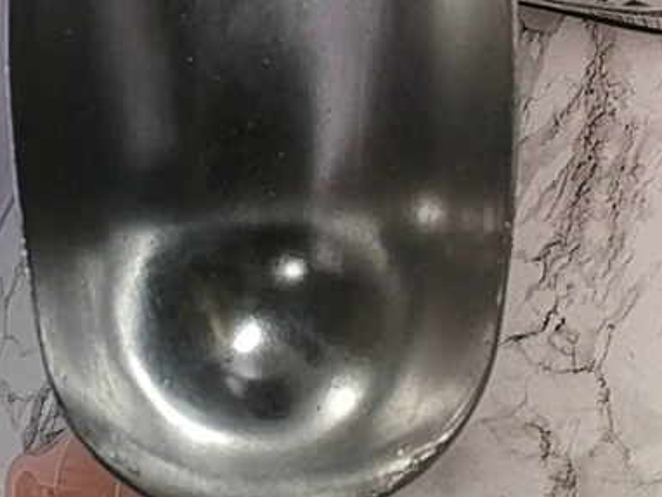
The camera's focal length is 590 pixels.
Input: In this picture, how far from the camera is the surface at x=288, y=78? Round it.
Output: Roughly 8 cm.
Input: What's the camera depth reading for the surface at x=551, y=212? Round it.
Output: About 27 cm.
Input: Estimate the true distance between the surface at x=288, y=78 and the surface at x=551, y=212. Round it.
Output: roughly 22 cm
Input: Which is the more faraway one, the surface at x=522, y=442 or the surface at x=297, y=274?
Output: The surface at x=522, y=442, I'd say.
Input: Between the surface at x=522, y=442 and the surface at x=52, y=153, how far is it? Round it.
Output: Somewhere around 24 cm.
Input: Find the distance between the surface at x=94, y=118 and the surface at x=297, y=274. Round it.
Output: I'd say 4 cm.
